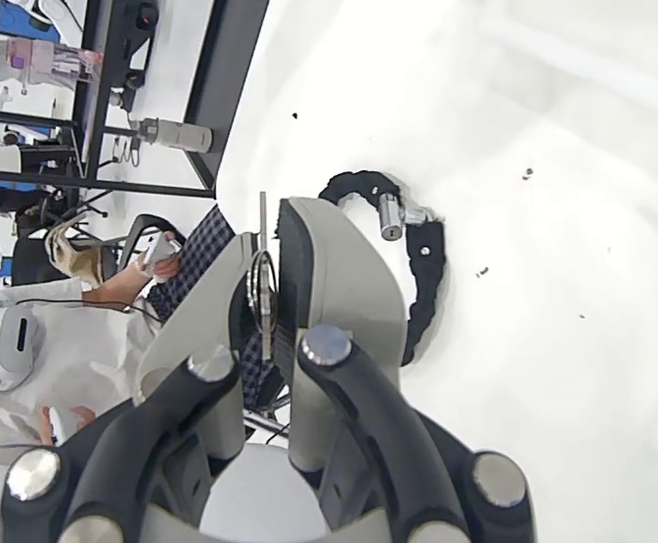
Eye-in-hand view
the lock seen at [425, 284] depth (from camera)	41 cm
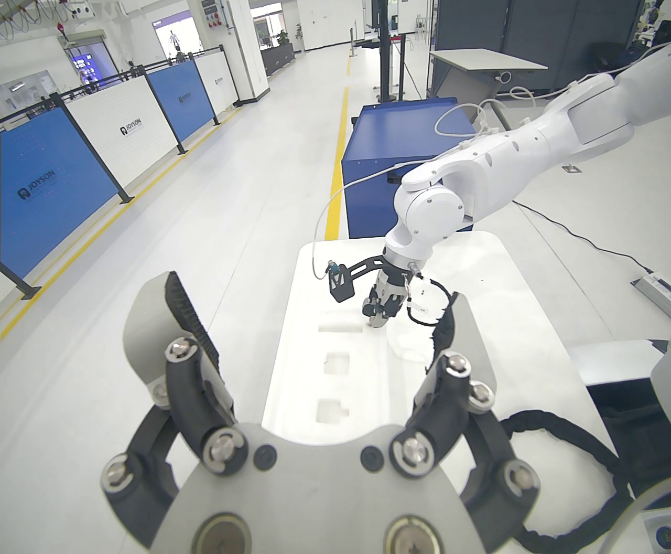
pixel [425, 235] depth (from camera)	35 cm
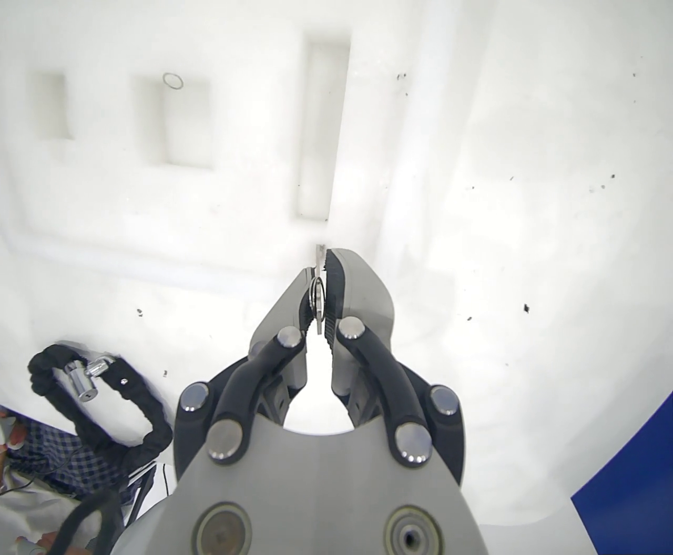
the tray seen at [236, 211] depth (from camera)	16 cm
